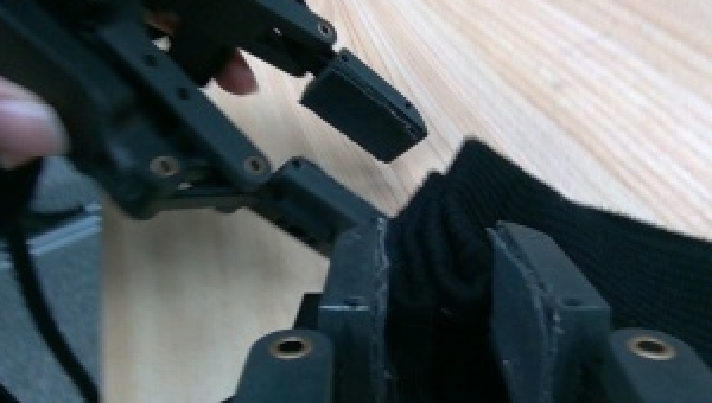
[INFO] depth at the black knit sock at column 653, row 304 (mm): 115
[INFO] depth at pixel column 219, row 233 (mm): 199
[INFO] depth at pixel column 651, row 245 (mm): 131
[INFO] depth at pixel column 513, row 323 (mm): 85
